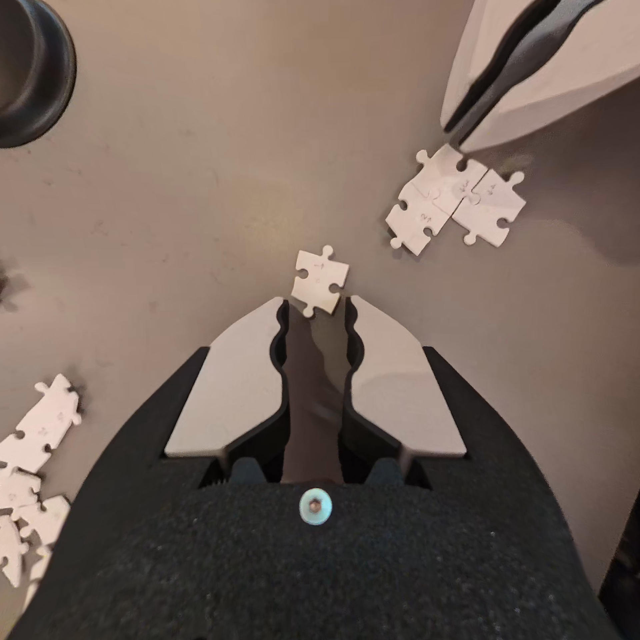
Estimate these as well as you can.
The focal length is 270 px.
The range from the camera to point (272,21) is 148 mm.
Point (83,114) has a depth from the camera of 157 mm.
Point (272,21) and point (381,42) sit about 62 mm from each other.
The camera depth at point (178,451) is 62 mm.
The camera depth at point (12,141) is 159 mm.
The distance from point (83,114) to point (178,451) is 208 mm.
